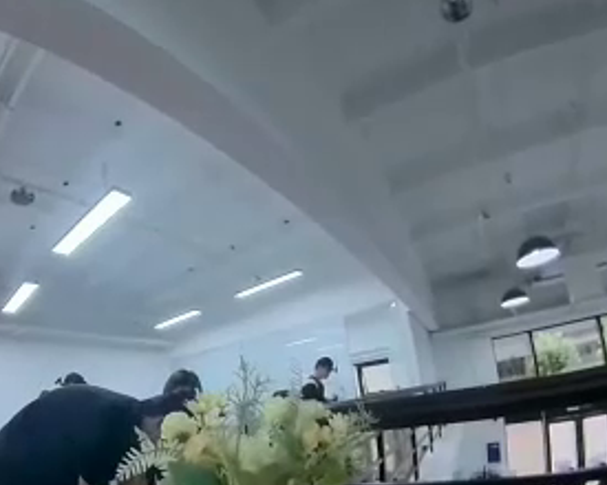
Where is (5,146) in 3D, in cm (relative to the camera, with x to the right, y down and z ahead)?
(-237.9, -104.5, 222.5)

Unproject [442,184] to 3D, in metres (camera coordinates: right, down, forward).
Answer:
(1.714, -0.766, 4.413)

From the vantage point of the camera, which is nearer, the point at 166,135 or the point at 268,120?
the point at 268,120

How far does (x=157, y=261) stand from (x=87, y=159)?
2304 millimetres

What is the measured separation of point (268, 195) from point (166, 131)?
151.2 cm

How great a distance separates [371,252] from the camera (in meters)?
2.803

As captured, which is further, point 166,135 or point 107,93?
point 166,135

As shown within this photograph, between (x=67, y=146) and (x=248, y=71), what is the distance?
2.075 metres

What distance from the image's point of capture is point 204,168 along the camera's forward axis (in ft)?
11.380

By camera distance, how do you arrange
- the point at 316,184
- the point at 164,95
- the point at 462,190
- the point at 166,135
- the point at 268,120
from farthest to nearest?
the point at 462,190 > the point at 166,135 > the point at 316,184 > the point at 268,120 > the point at 164,95

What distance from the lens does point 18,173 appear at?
2529 millimetres

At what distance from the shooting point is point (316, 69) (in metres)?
2.801

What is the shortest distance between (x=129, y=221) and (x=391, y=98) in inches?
120.15

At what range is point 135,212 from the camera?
12.181 ft

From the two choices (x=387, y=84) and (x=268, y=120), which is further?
(x=387, y=84)

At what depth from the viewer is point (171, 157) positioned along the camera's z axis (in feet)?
10.494

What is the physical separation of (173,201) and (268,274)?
2602 millimetres

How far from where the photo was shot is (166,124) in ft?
9.337

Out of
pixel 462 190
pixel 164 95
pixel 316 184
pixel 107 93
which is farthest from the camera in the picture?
pixel 462 190

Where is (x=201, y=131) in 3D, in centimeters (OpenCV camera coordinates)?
(-36.9, -44.9, 131.0)

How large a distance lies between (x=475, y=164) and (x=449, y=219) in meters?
1.157

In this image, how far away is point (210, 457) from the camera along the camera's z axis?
217mm

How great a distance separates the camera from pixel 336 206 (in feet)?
6.799
